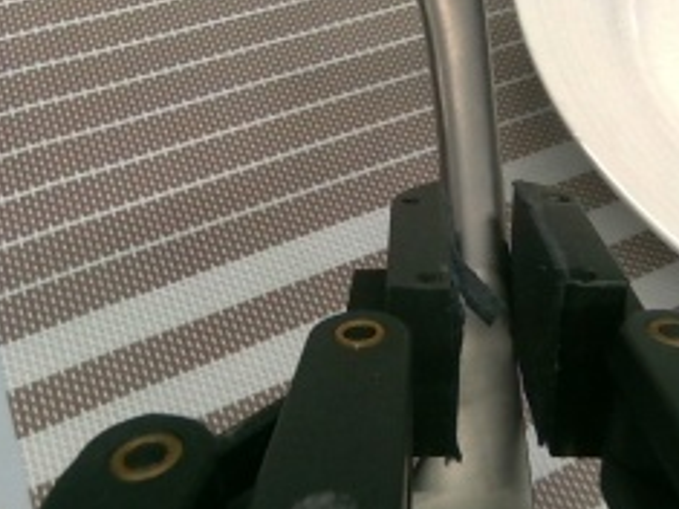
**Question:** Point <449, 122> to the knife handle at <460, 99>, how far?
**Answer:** 0.5 cm

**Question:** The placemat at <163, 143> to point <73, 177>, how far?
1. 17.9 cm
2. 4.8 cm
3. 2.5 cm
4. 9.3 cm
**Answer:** 3.

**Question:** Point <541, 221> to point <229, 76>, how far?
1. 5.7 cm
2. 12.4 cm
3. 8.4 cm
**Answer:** 2.

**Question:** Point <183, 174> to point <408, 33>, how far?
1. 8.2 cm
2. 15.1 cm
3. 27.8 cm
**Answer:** 1.

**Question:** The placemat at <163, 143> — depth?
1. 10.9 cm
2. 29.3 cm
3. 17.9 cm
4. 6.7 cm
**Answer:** 3.

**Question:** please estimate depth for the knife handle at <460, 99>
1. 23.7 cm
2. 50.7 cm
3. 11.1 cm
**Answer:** 3.

